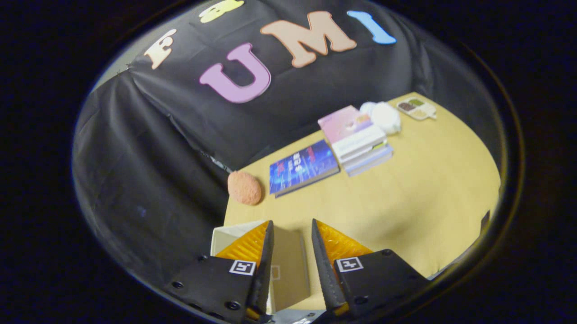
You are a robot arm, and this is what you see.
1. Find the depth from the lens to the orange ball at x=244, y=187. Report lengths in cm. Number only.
54.5
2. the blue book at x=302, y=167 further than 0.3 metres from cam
Yes.
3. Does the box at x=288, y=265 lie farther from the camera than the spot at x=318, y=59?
No.
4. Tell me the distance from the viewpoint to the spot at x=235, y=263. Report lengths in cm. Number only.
6.5
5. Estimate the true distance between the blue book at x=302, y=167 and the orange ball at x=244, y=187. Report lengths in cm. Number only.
23.7
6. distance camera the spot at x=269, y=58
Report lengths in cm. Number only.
43.7
